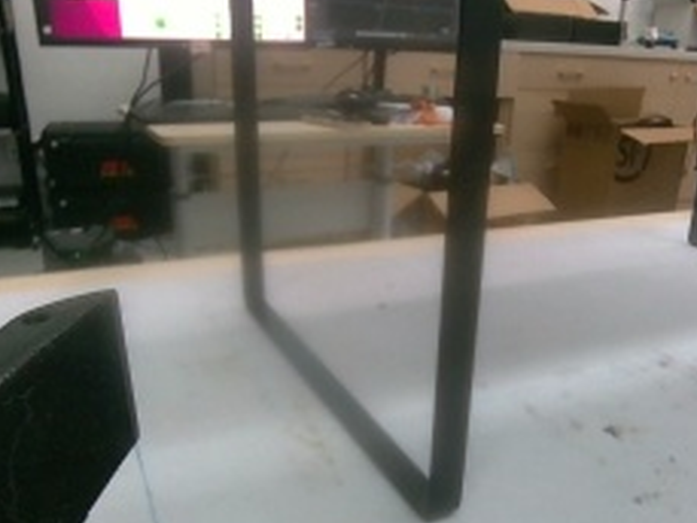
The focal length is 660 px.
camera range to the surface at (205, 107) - 1.5 meters
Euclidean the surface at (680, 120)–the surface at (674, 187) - 0.5 meters
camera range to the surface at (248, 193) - 0.3 meters
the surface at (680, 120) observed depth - 3.1 meters
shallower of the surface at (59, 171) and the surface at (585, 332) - The surface at (585, 332)
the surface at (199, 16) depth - 1.6 meters
